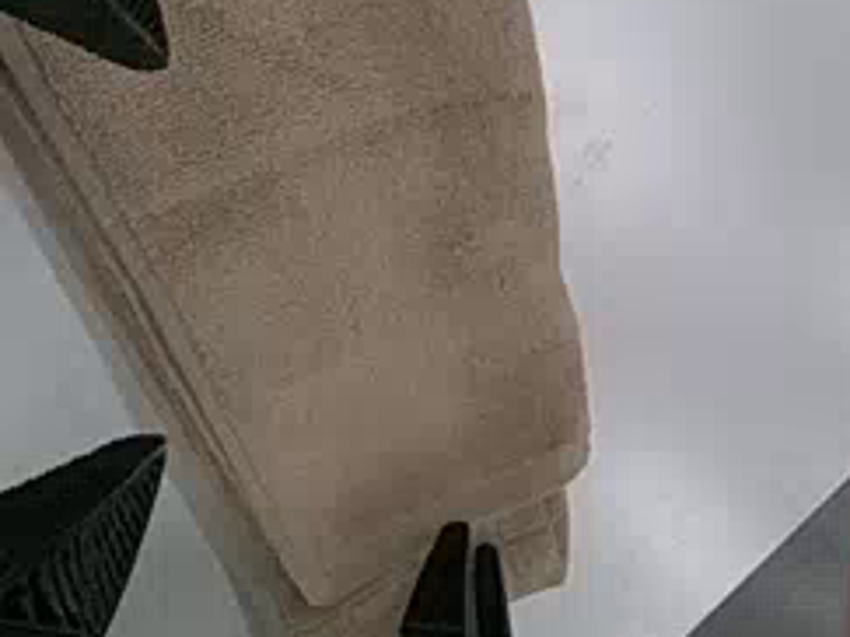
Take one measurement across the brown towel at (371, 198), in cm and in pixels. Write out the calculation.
True span ~ 17.5 cm
Edges: (78, 241), (549, 172)
Span in the image = sqrt((549 - 78)**2 + (241 - 172)**2) = 476 px
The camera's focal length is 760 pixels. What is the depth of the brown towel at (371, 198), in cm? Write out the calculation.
Depth = focal length * true span / span in the image = 760 * 17.5 / 476 = 27.9 cm
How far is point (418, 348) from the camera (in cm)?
32.2
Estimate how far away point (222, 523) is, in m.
0.314
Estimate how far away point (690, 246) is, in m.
0.432
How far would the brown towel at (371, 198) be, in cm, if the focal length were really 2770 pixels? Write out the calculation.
Depth = focal length * true span / span in the image = 2770 * 17.5 / 476 = 101.8 cm
